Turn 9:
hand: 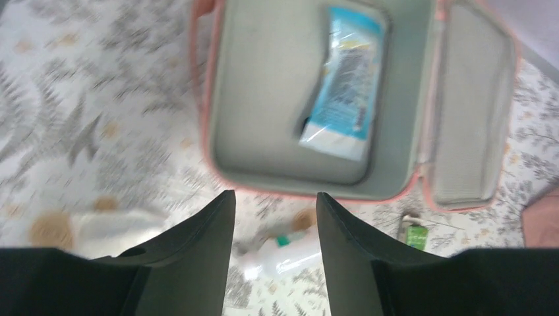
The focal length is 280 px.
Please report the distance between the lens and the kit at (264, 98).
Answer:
about 33.2 centimeters
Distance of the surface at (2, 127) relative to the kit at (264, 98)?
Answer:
about 25.9 centimeters
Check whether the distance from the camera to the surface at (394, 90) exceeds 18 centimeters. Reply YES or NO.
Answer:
YES
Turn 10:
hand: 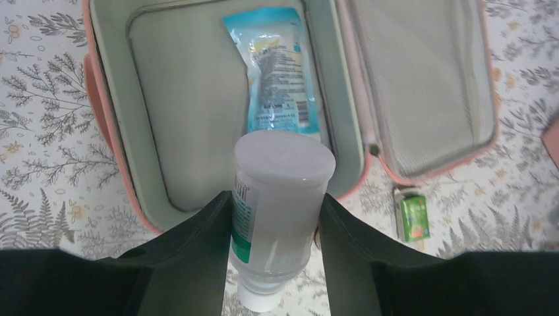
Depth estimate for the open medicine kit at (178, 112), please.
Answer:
about 32.5 centimeters
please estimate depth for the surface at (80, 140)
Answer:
about 31.7 centimeters
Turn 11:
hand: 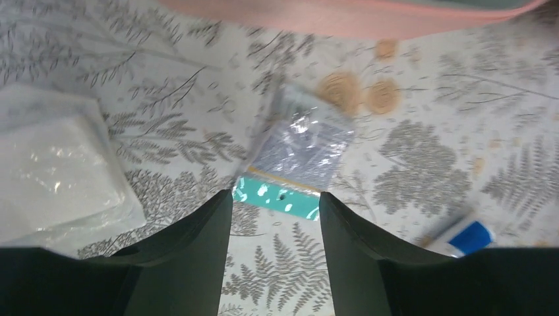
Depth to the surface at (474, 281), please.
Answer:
about 3.6 centimeters
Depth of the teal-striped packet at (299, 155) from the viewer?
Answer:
about 22.4 centimeters
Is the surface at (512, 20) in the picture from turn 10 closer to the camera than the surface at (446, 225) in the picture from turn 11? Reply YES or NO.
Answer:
NO
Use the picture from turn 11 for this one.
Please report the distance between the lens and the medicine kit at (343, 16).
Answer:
about 15.0 centimeters
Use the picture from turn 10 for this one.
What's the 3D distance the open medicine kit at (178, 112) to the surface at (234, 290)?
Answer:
about 22.9 centimeters
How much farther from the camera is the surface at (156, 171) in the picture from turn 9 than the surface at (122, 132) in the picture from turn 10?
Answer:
6.5 centimeters
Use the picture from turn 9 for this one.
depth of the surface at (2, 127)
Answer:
about 27.2 centimeters
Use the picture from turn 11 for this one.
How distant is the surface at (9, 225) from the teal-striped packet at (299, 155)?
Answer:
about 19.0 centimeters
